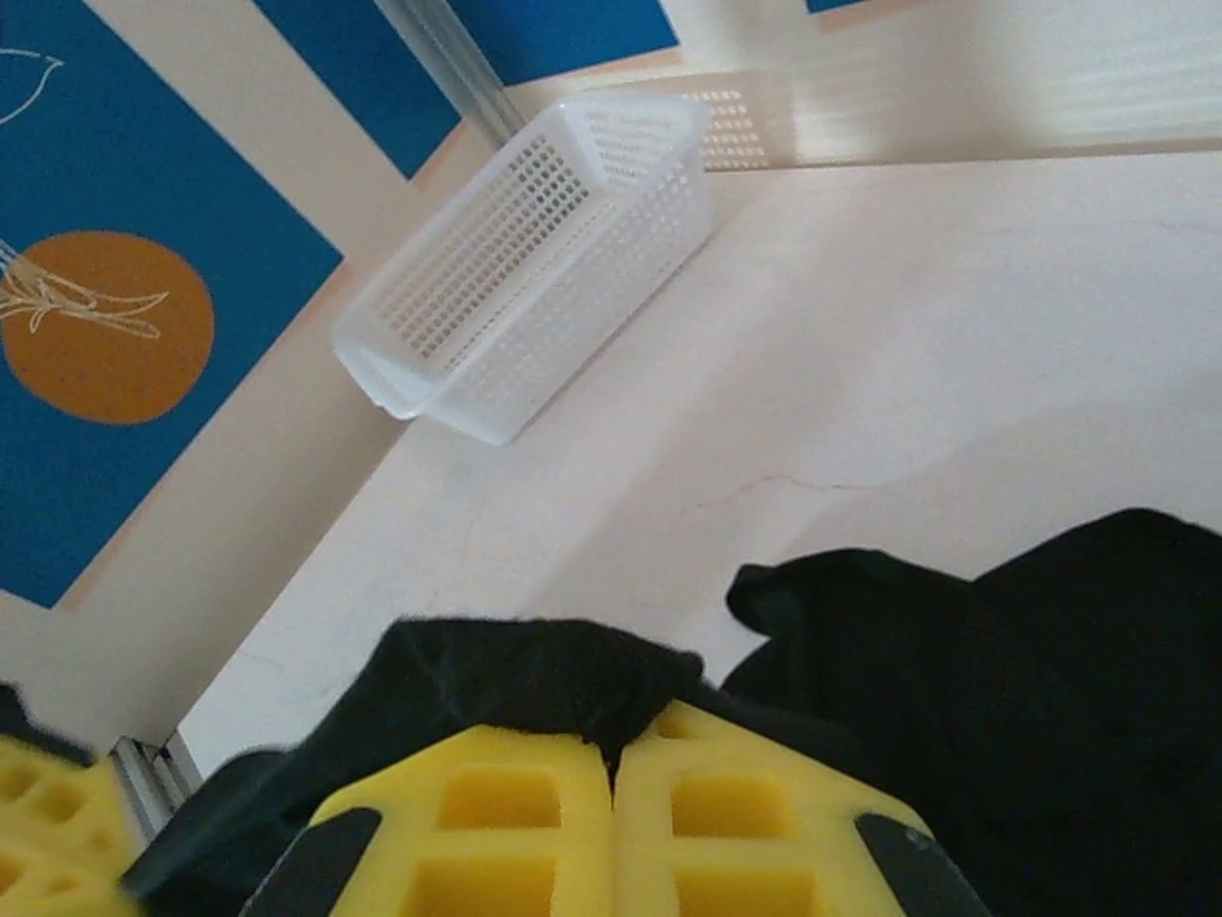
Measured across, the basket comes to 34.1 cm.
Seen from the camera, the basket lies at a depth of 57.7 cm.
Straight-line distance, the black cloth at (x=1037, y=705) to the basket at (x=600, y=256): 42.0 cm.
